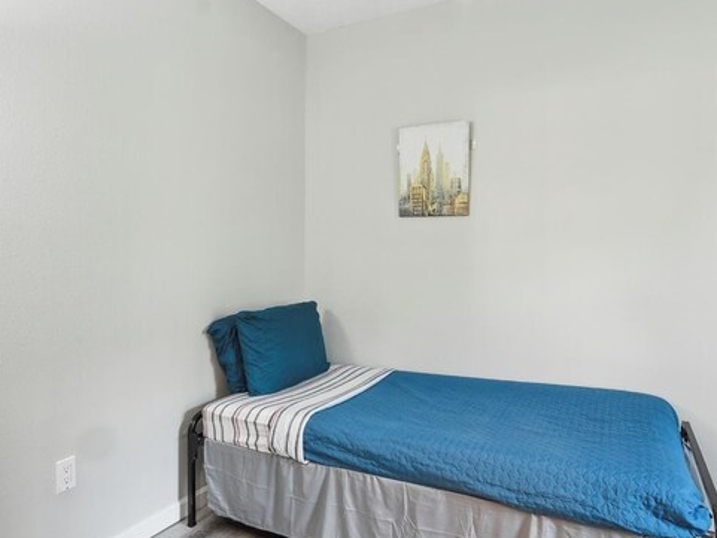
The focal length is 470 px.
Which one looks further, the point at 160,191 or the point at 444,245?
the point at 444,245

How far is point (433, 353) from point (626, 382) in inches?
39.3

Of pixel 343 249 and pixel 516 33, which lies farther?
pixel 343 249

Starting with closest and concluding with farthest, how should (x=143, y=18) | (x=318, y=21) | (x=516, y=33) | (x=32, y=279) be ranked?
1. (x=32, y=279)
2. (x=143, y=18)
3. (x=516, y=33)
4. (x=318, y=21)

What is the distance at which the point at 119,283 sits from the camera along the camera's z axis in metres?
2.00

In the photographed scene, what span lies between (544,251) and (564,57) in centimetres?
100

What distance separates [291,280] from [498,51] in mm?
1800

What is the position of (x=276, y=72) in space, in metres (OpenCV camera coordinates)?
(-0.49, -1.19, 2.84)

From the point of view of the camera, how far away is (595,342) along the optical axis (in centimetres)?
230

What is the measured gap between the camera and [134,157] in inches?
80.5

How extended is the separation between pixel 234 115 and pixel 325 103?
2.36 ft

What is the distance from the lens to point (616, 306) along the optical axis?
2.25 meters

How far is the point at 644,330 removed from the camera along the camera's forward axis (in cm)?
220

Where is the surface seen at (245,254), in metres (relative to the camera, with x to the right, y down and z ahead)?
(-0.61, -0.08, 2.63)

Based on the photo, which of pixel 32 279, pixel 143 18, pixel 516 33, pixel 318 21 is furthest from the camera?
pixel 318 21

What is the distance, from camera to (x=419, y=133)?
106 inches

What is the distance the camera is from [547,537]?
5.03 feet

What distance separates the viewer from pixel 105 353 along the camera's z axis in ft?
6.41

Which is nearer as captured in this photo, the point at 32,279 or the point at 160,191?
the point at 32,279

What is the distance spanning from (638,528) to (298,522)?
4.15ft

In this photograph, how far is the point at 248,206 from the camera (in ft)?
8.72

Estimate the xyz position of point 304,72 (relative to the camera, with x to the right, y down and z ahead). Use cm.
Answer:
(-35, -130, 310)

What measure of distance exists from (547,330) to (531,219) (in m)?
0.58
